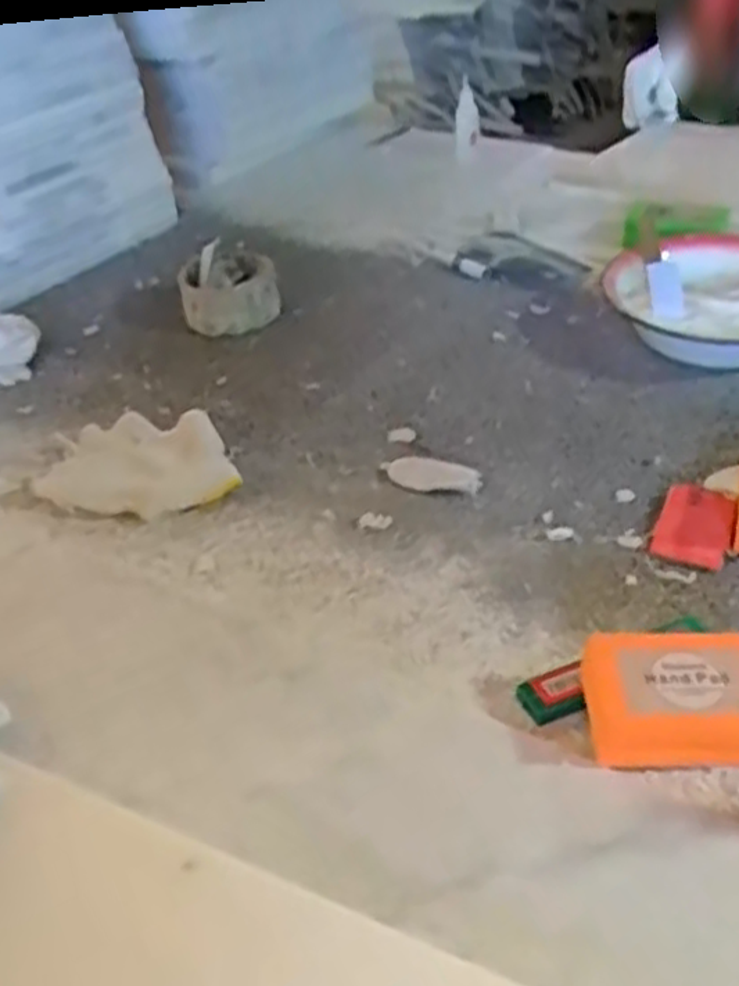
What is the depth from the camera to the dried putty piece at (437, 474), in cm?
63.7
